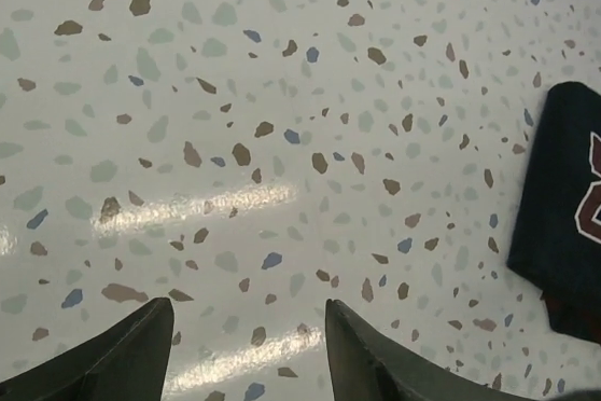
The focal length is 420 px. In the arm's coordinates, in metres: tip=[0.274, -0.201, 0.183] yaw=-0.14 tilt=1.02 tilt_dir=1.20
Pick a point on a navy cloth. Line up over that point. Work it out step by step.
Navy cloth: pixel (559, 247)
Going straight down, the gripper lands at: (174, 300)
Gap right in the image ≈ 0.391 m
Gap up in the image ≈ 0.053 m
Image right, in the arm's axes = (cos(yaw), sin(yaw)) = (cos(-0.14), sin(-0.14)) = (0.990, -0.140)
Image up, in the arm's axes = (-sin(yaw), cos(yaw)) = (0.140, 0.990)
Move = gap right * image right + gap up * image up = 0.391 * (0.990, -0.140) + 0.053 * (0.140, 0.990) = (0.395, -0.002) m
New position = tip + move = (0.274, -0.201) + (0.395, -0.002) = (0.669, -0.203) m
Distance to move = sqrt(0.395^2 + (-0.002)^2) = 0.395 m
Lined up before moving (within 0.02 m)? 0.395 >= 0.02, so no
